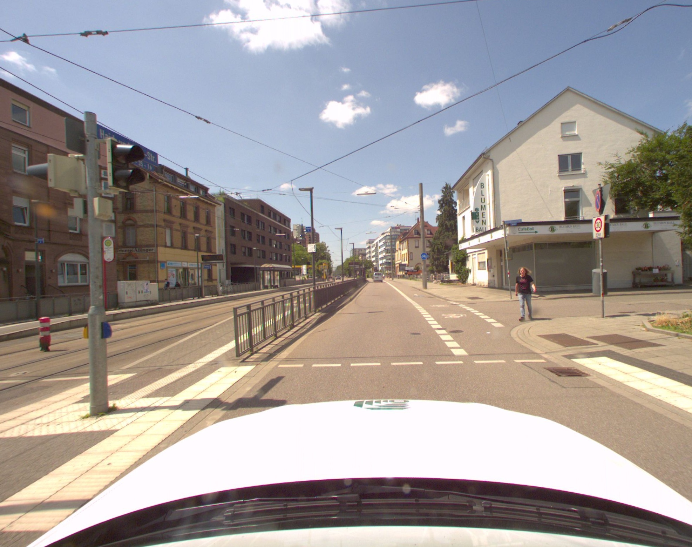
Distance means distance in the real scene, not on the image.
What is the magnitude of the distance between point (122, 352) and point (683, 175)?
1288 centimetres

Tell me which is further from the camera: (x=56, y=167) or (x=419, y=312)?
(x=419, y=312)

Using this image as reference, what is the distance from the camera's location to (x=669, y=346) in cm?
529

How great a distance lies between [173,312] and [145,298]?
3.11 m

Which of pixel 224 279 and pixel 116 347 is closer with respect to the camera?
pixel 116 347

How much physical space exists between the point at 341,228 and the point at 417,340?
17.5 metres

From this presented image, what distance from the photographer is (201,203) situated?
47758mm

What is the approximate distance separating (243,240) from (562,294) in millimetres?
53788

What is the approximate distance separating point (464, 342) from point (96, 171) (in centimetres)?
665

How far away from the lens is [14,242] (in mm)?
23852

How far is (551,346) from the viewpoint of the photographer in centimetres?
630

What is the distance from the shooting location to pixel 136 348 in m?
8.81

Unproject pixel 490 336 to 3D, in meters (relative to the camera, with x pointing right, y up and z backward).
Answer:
(3.35, -1.43, -7.55)

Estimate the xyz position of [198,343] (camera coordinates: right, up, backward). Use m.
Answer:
(-3.24, -1.54, -7.94)

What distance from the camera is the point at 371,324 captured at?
9802mm

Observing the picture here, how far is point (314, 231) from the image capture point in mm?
13357

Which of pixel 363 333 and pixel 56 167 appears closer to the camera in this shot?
pixel 56 167

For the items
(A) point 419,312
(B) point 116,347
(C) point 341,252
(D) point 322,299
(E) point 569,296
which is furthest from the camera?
(C) point 341,252

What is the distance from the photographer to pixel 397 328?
8930 millimetres

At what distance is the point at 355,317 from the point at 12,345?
31.6 feet

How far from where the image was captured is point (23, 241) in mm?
24400

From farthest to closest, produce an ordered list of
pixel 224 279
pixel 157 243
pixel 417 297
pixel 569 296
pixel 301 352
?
pixel 224 279 → pixel 157 243 → pixel 417 297 → pixel 569 296 → pixel 301 352

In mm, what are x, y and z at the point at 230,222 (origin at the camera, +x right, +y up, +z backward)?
(-18070, 8078, -56152)
